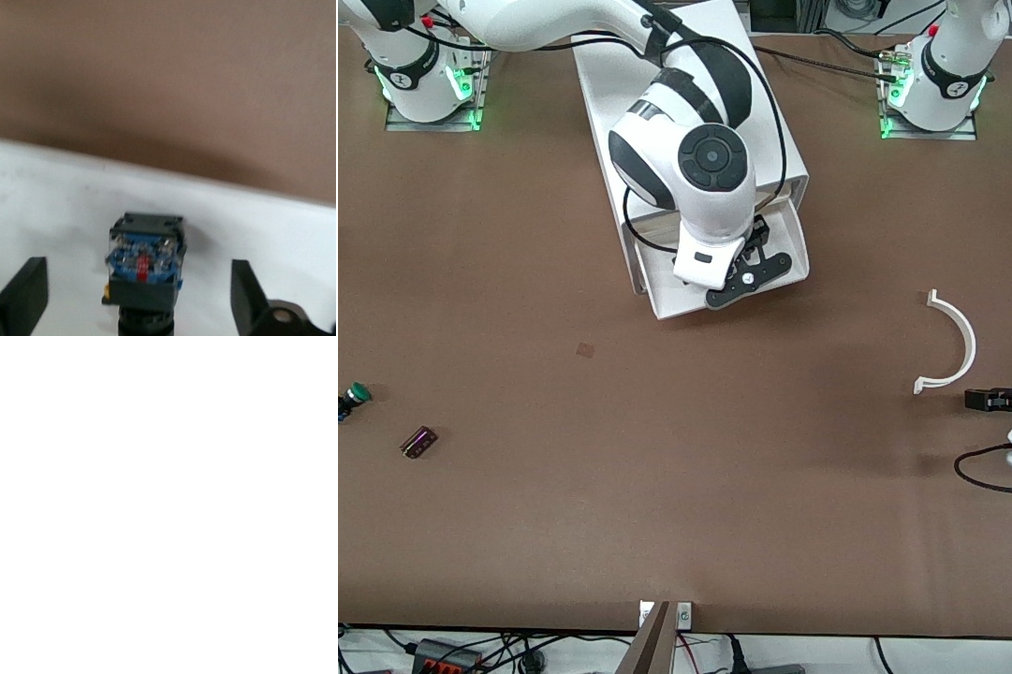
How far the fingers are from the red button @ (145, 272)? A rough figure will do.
~1 centimeter
